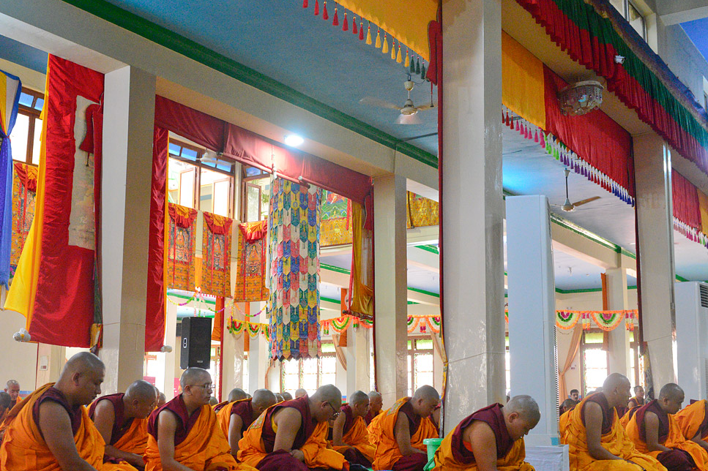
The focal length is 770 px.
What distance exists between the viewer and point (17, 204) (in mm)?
9465

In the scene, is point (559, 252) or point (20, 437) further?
point (559, 252)

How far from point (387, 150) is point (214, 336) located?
8.46m

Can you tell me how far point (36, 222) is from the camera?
621 cm

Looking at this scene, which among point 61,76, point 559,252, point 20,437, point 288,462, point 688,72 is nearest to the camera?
point 20,437

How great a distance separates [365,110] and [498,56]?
128 inches

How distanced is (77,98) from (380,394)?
4358 mm

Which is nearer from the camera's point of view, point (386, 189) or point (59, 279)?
point (59, 279)

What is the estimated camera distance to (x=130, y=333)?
245 inches

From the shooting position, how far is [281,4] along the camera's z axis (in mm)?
6628

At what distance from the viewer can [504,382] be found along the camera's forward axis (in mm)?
5458

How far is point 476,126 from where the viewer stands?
5.54m

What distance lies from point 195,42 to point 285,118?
137 centimetres

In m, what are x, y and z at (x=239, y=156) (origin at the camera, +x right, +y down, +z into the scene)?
(-1.23, -0.85, 8.25)

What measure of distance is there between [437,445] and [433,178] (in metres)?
5.62

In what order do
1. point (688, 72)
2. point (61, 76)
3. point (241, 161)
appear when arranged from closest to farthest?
point (61, 76)
point (241, 161)
point (688, 72)

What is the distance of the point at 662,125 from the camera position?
860 cm

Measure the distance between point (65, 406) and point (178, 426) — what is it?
38.9 inches

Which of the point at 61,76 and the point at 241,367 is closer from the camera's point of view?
the point at 61,76

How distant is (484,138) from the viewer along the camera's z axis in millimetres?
5481

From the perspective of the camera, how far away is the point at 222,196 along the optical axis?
1470 cm

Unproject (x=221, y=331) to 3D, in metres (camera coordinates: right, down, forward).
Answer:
(-2.80, 2.03, 16.17)

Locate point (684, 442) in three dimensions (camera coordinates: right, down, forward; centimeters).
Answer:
(325, 204, 755)
